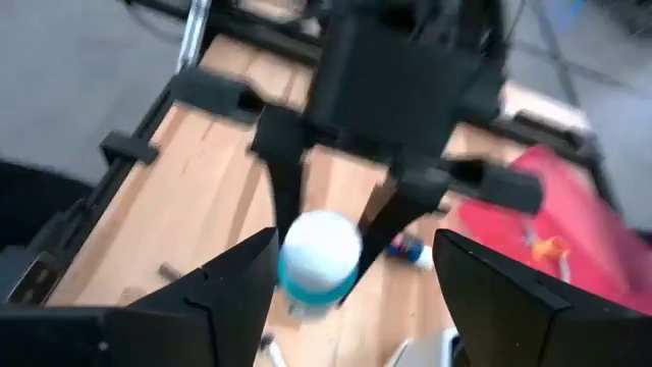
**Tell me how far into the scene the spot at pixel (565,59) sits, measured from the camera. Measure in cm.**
Around 291.4cm.

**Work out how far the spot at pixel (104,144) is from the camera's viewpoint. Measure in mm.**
Around 386mm.

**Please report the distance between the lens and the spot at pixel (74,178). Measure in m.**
Around 0.576m.

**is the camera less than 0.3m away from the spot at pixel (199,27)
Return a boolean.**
False

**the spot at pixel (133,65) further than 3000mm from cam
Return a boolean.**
False

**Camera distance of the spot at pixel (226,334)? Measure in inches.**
Around 2.6in.

